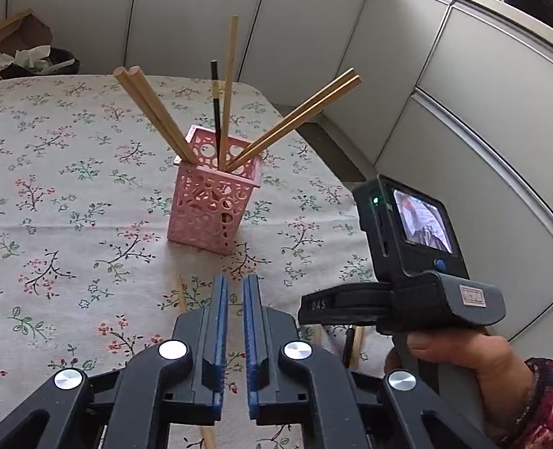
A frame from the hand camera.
How far is the square pink plastic holder seen at [208, 201] from where the picture was taken?
1. 30.4 centimetres 2. 49.1 centimetres
=> 1. 30.4 centimetres
does the floral tablecloth seen at [32, 201] exceed 16 centimetres in distance from the camera
1. Yes 2. No
=> 1. Yes
The surface at [209, 356] or the surface at [439, 238], which one's closer?
1. the surface at [209, 356] 2. the surface at [439, 238]
=> 1. the surface at [209, 356]
Would you say the surface at [400, 240] sits under 40 centimetres away from the camera?
1. Yes 2. No
=> 1. Yes
Tell me the distance from the viewpoint to the surface at [182, 399].
1. 3.3 centimetres 2. 6.7 centimetres 3. 13.8 centimetres
=> 2. 6.7 centimetres
Measure the straight-line distance from the square pink plastic holder seen at [208, 201] to the surface at [439, 238].
1. 5.3 centimetres 2. 20.1 centimetres 3. 39.3 centimetres 4. 10.3 centimetres
=> 2. 20.1 centimetres
Which is closer to the camera if you compare the surface at [393, 241] and the surface at [5, 115]?
1. the surface at [5, 115] 2. the surface at [393, 241]
=> 2. the surface at [393, 241]
